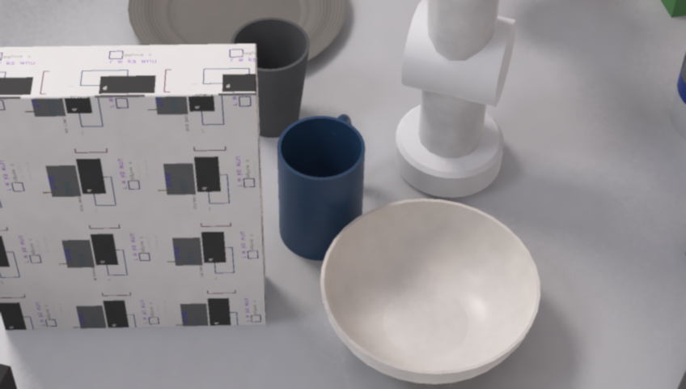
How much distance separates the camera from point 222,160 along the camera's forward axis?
1.032 meters

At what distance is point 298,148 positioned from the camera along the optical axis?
1226 millimetres

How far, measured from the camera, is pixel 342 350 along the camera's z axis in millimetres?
1177

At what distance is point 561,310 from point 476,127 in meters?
0.186

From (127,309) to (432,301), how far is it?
266 millimetres

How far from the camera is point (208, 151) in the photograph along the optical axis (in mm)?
1024

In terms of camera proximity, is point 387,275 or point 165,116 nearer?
point 165,116

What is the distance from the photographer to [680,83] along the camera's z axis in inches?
52.26

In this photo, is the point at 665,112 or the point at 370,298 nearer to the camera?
the point at 370,298

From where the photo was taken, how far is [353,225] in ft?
3.907

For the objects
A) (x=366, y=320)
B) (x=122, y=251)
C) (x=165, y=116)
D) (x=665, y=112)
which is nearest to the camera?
(x=165, y=116)

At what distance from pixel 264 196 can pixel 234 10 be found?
0.262m

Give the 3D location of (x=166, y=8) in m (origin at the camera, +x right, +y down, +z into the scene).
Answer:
(-0.188, -0.197, 1.453)

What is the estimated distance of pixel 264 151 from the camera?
132.9cm

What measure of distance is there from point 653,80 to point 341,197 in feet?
1.335

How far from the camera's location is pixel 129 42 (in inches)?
56.22

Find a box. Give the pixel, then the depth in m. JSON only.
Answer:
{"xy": [130, 187], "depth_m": 1.051}

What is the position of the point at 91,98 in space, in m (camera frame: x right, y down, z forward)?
(-0.180, -0.069, 0.978)

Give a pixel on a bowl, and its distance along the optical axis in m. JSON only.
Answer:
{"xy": [429, 290], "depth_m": 1.216}
